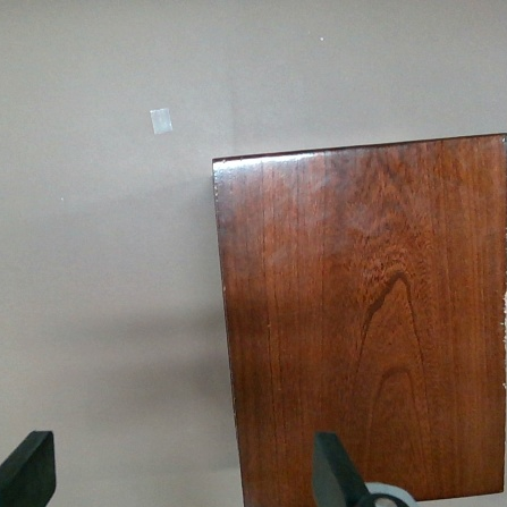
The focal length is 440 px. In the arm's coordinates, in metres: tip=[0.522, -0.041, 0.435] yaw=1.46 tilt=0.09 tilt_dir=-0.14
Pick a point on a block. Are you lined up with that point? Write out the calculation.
Block: pixel (363, 254)
Where the gripper would land: (205, 266)
Gap right in the image ≈ 0.145 m
Gap up in the image ≈ 0.038 m
Image right, in the arm's axes = (cos(yaw), sin(yaw)) = (cos(1.46), sin(1.46)) = (0.111, 0.994)
Image up, in the arm's axes = (-sin(yaw), cos(yaw)) = (-0.994, 0.111)
Move = gap right × image right + gap up × image up = 0.145 × (0.111, 0.994) + 0.038 × (-0.994, 0.111) = (-0.022, 0.148) m
Goal = tip + move = (0.522, -0.041) + (-0.022, 0.148) = (0.500, 0.107) m
Length of the move = √((-0.022)² + 0.148²) = 0.150 m
Lined up (within 0.02 m)? 0.150 ≥ 0.02, so no
